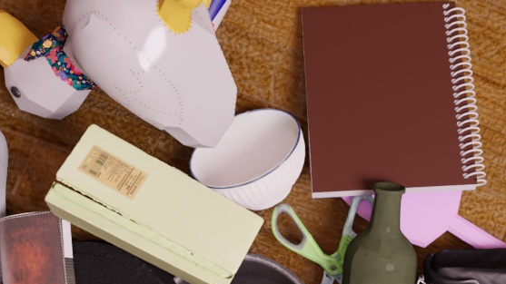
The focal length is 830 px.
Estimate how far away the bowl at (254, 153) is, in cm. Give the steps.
Edge pixels: (190, 159), (304, 159)
Physical size ≈ 11.6 cm
Apparent size = 304 − 190 = 114 px
Distance from the camera = focal length × physical size ÷ apparent size = 830 × 11.6 ÷ 114 = 84.5 cm
